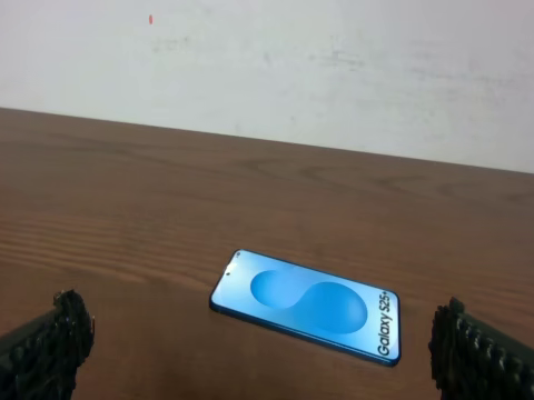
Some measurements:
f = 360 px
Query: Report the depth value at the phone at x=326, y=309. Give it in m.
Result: ~0.308 m.
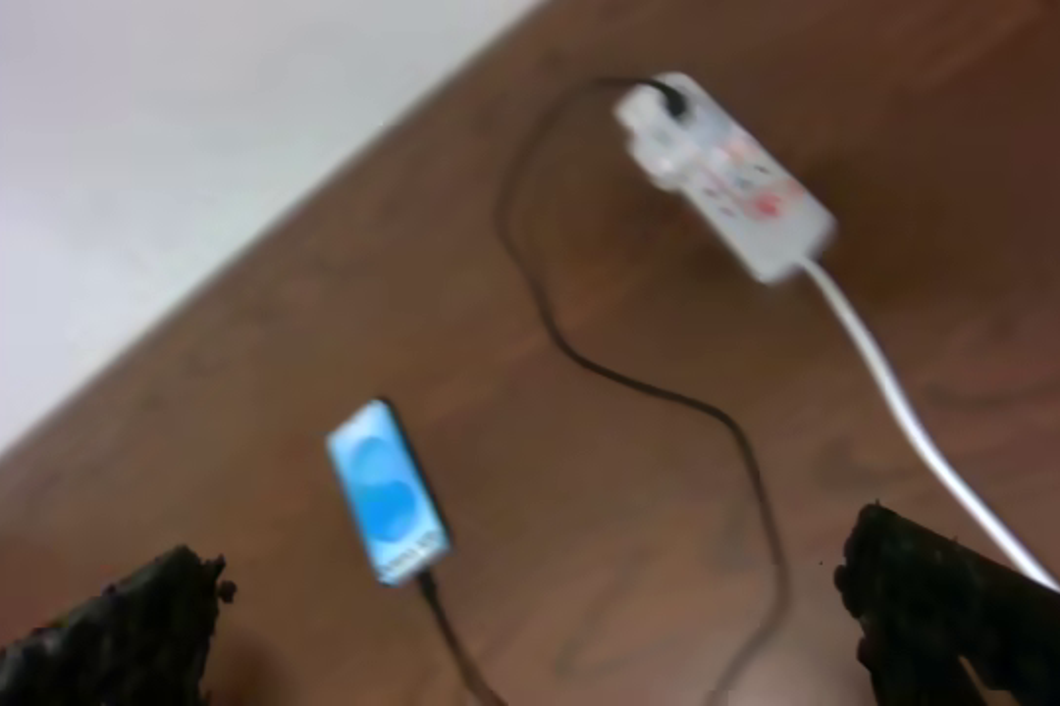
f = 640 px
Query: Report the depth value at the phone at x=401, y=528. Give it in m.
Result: ~0.545 m.
